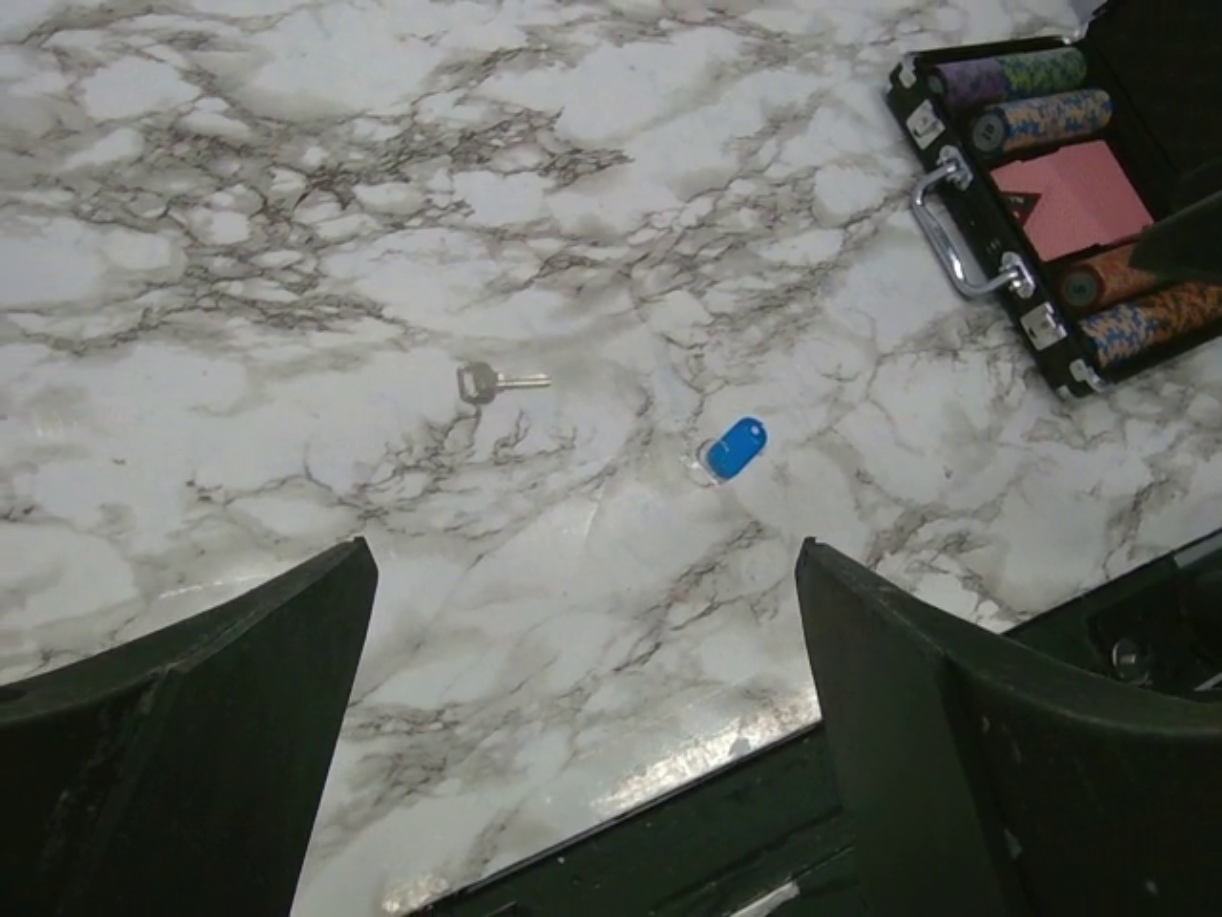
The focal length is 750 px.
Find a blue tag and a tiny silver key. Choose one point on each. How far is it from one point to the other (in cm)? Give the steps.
Blue tag: at (745, 440), depth ≈ 45.5 cm
Tiny silver key: at (482, 381), depth ≈ 42.2 cm
Offset in the image plane ≈ 15.7 cm
Depth offset = 45.5 − 42.2 = 3.3 cm
Total distance = √(offset in the image plane² + depth offset²) = √(15.7² + 3.3²) = 16.0 cm
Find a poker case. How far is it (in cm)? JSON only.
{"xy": [1152, 52], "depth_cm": 63.2}
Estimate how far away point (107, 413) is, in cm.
35.8
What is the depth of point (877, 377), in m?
0.513
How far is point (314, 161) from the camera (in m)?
0.433
